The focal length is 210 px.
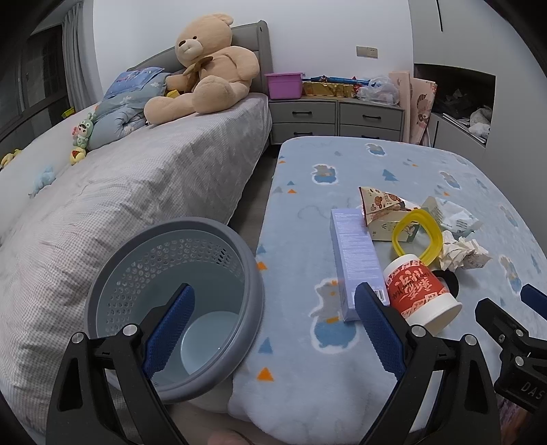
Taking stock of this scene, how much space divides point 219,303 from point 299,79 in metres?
1.343

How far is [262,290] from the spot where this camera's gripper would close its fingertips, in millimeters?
101

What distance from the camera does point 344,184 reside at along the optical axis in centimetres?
38.8

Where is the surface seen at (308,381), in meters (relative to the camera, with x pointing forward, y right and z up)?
(0.160, 0.032, -0.138)

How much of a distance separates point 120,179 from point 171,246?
9.73 inches

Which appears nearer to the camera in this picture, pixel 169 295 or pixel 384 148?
pixel 169 295

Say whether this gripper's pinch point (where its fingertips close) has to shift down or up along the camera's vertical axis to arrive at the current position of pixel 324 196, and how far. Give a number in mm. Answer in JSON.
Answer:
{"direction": "up", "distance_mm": 100}

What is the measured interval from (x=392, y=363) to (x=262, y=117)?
130.1cm

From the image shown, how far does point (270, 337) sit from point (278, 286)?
0.063 meters

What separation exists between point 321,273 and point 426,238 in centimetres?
18.6

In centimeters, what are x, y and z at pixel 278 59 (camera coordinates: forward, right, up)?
(125.3, 3.3, 139.4)

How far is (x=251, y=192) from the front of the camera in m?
1.195

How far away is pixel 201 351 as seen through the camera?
0.359m

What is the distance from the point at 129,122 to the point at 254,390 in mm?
1572

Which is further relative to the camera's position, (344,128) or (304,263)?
(344,128)

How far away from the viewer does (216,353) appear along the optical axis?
163mm

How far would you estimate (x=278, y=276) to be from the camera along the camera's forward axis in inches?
9.94

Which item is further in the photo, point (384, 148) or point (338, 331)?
point (384, 148)

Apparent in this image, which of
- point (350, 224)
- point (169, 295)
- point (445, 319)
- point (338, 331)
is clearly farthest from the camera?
point (169, 295)

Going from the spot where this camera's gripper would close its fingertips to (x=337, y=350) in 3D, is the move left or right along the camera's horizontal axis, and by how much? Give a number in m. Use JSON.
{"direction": "right", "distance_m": 0.063}

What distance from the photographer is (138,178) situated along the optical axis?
40.2cm

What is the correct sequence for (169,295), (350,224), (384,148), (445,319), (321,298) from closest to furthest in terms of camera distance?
(445,319) < (321,298) < (350,224) < (169,295) < (384,148)

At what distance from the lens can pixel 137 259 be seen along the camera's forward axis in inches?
12.06

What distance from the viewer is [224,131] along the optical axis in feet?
2.416

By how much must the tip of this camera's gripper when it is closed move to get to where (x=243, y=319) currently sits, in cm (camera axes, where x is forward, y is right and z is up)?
(5.8, -2.9, -4.7)

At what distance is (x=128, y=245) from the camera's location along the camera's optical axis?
287 mm

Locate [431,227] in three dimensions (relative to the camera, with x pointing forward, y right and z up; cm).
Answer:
(22.9, 21.3, 0.9)
